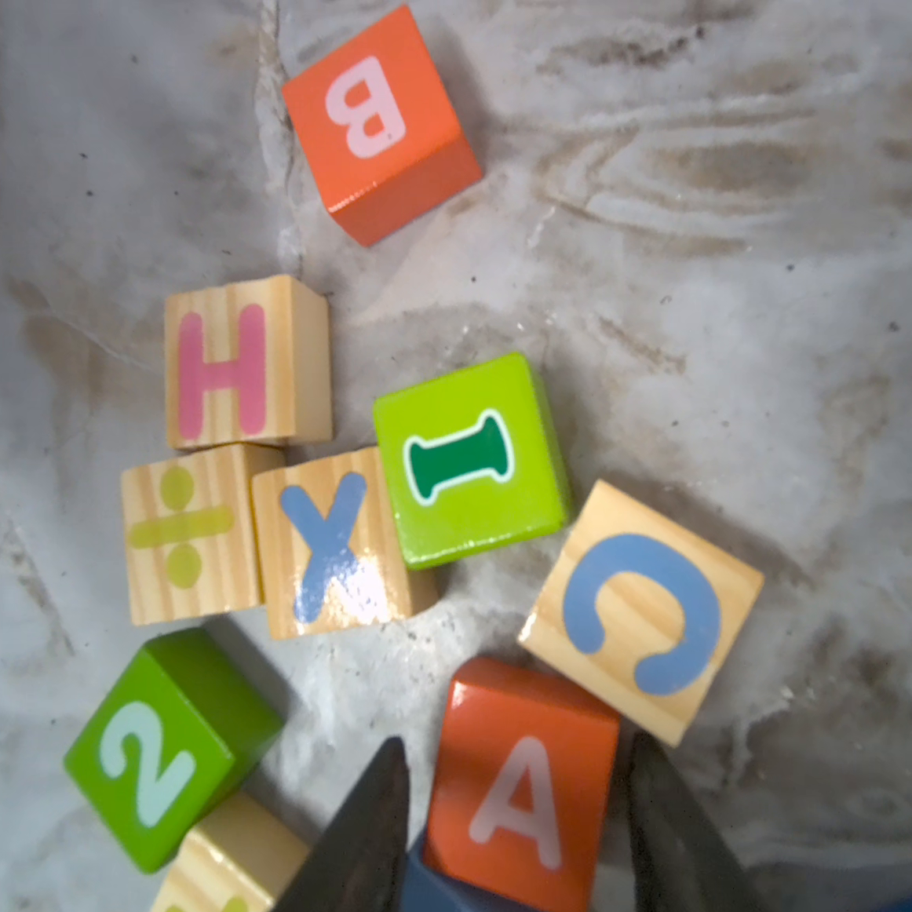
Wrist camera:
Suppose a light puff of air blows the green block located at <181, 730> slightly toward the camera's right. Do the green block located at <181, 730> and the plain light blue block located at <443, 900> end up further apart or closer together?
Closer together
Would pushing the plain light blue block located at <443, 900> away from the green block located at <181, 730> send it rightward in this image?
Yes
